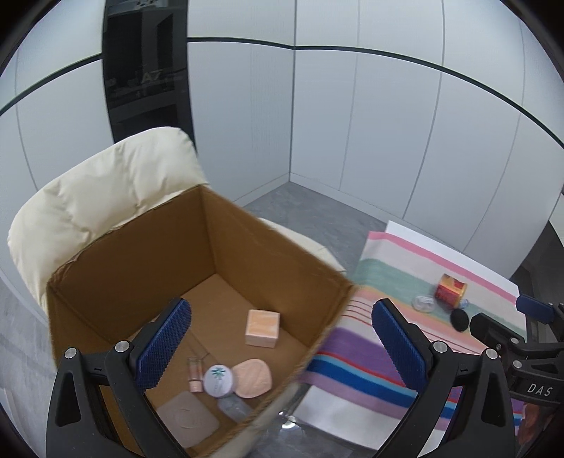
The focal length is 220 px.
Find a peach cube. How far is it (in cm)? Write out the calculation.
Location: (263, 328)
Edges: (245, 326), (279, 330)
Apparent span = √((279 − 245)² + (330 − 326)²) = 34 px
True span ≈ 5.5 cm
Depth = focal length × true span / apparent span = 220 × 5.5 / 34 = 35.6 cm
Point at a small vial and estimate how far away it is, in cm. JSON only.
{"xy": [195, 373], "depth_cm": 28.4}
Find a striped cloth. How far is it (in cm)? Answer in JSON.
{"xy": [388, 292], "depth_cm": 38.5}
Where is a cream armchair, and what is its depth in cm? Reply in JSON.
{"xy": [106, 197], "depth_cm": 34.1}
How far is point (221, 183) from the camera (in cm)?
116.3
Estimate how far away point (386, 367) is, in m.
0.275
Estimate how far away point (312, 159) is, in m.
1.424
